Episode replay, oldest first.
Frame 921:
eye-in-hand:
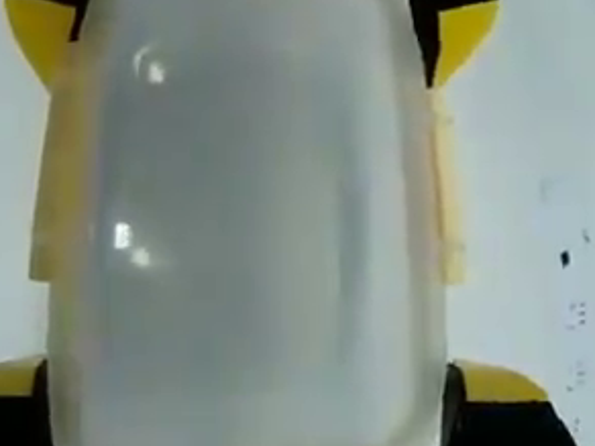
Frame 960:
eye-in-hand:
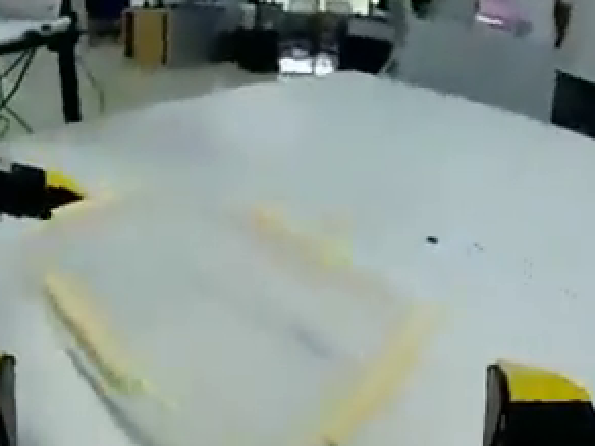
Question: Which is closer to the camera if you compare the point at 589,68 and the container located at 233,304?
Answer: The container located at 233,304 is the nearer one.

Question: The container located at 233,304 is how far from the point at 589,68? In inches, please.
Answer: ~109.9 in

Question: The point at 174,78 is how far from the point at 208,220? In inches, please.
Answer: It comes to 173.4 in.

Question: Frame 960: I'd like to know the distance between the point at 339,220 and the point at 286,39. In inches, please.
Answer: That's roughly 204.0 in.

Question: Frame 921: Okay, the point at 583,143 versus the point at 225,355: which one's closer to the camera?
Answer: It looks like the point at 225,355 is nearer.

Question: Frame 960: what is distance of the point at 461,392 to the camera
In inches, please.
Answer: Estimated at 8.5 in.

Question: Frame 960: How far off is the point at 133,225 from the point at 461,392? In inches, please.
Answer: They're about 10.8 in apart.

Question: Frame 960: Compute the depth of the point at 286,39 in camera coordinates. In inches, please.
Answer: 198.1 in from the camera.

